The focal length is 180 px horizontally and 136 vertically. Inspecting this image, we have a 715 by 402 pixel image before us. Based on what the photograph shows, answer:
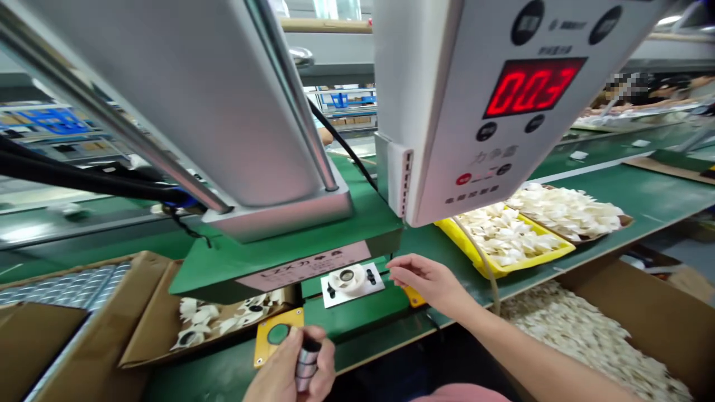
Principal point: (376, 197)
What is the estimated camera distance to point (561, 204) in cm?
43.1

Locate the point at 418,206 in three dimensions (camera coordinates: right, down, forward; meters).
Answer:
(0.024, 0.007, 0.102)

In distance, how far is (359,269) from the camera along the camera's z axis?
11.30 inches

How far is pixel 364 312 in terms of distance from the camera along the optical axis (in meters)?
0.277

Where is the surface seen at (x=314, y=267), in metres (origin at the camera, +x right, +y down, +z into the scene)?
(-0.038, 0.056, 0.106)

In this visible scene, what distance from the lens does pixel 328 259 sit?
10.4cm

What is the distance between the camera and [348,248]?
10.2 centimetres

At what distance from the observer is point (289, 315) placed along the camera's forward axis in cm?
28.2

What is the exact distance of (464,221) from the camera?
45.4 cm

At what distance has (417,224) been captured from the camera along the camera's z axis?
0.111 m

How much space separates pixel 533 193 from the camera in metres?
0.478

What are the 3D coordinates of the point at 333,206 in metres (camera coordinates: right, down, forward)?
(-0.027, 0.007, 0.108)
